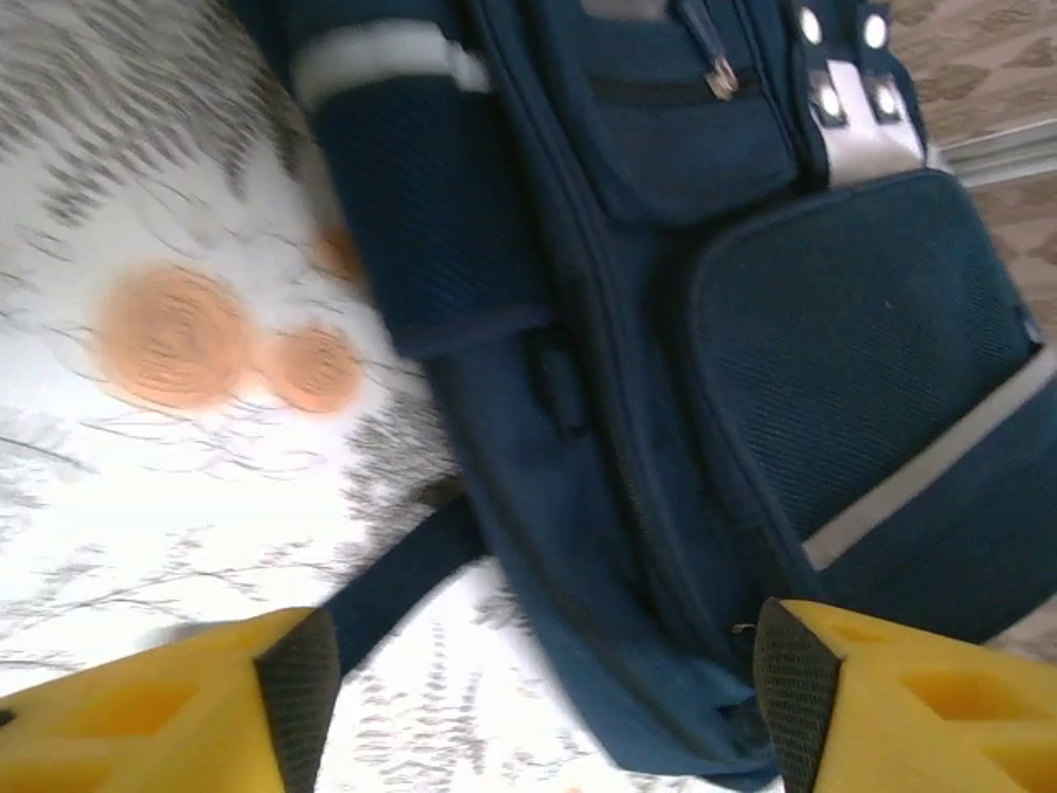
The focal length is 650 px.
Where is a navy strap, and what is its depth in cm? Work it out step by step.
Pixel: (365, 610)
Edge pixels: (380, 559), (418, 602)
Size in pixels = √((418 - 380)² + (602 - 559)²) = 57 px
Physical size ≈ 2.0 cm
Distance = focal length · physical size / size in pixels = 650 · 2.0 / 57 = 22.8 cm
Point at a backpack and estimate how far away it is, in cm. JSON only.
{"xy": [724, 339], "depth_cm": 19.7}
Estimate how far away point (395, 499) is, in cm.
22.6
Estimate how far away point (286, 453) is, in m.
0.20
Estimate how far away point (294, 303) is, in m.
0.20
